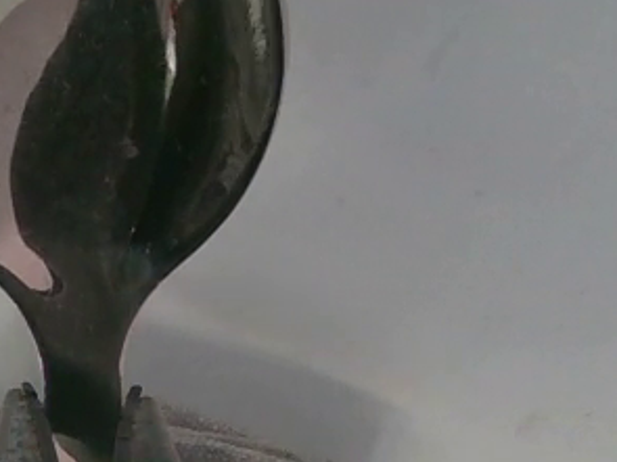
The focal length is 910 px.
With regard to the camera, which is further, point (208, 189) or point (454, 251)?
point (454, 251)

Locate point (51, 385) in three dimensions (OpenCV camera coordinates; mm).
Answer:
(-36, 22, 123)

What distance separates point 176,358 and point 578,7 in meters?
0.103

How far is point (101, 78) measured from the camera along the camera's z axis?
4.38 inches

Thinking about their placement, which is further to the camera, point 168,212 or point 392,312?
point 392,312

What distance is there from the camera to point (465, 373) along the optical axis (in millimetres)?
200

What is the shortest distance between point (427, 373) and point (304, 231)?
0.042 m

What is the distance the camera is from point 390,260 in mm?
191

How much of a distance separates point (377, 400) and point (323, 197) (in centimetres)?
4.5

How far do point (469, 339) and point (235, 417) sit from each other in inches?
2.02

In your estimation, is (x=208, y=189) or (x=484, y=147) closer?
(x=208, y=189)

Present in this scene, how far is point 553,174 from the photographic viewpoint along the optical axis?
197mm

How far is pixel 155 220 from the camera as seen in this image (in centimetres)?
11.8

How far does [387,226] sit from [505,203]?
0.024 m

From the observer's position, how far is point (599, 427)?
0.211 metres

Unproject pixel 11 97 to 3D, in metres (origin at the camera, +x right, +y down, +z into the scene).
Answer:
(-0.037, -0.017, 0.110)

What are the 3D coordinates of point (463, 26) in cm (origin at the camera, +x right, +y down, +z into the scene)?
(2.8, -3.9, 18.6)

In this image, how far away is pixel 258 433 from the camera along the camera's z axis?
191 millimetres

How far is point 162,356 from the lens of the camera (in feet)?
0.598

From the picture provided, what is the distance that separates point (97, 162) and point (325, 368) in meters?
0.092

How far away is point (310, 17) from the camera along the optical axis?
0.584 ft
